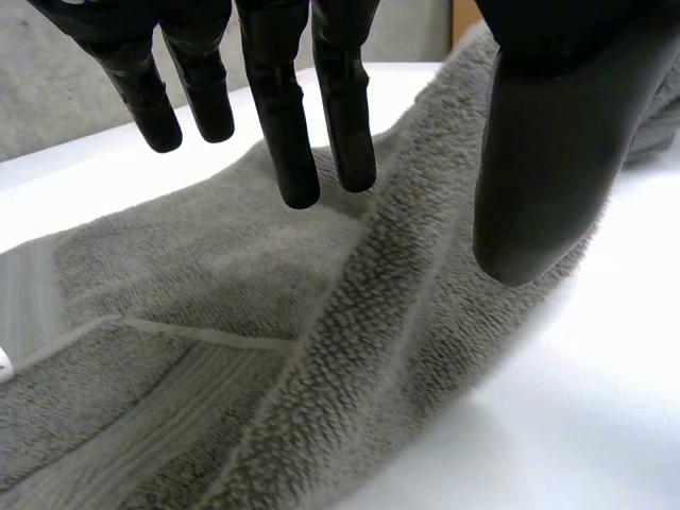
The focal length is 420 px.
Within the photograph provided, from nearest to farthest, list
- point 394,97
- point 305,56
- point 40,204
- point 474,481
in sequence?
1. point 474,481
2. point 40,204
3. point 394,97
4. point 305,56

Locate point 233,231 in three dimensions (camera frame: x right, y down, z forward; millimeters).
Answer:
(-69, -18, 267)

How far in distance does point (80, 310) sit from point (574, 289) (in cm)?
24.4

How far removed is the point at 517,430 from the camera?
140mm

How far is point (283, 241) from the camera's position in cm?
24.8

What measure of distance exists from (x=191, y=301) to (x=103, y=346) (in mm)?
43

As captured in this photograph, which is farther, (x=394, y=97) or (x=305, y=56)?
(x=305, y=56)

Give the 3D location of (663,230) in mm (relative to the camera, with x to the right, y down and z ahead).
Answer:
(172, -15, 221)

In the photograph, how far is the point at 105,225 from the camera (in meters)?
0.296

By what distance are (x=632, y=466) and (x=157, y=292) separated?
0.690ft

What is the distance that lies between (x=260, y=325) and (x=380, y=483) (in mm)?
87

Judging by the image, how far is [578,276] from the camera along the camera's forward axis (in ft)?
0.652

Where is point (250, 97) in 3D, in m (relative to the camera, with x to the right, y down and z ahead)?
(-0.158, -0.282, 0.725)

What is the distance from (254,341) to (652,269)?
190mm

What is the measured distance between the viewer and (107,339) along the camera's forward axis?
0.623ft

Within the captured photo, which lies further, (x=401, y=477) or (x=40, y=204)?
(x=40, y=204)

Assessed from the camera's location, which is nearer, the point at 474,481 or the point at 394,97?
the point at 474,481

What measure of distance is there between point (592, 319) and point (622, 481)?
7.1 cm

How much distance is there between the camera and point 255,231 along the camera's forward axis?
264 millimetres

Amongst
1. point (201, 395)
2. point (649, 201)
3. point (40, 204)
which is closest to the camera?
point (201, 395)

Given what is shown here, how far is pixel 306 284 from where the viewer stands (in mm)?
211

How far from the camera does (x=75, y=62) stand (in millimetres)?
596

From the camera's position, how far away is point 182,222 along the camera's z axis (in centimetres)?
28.8
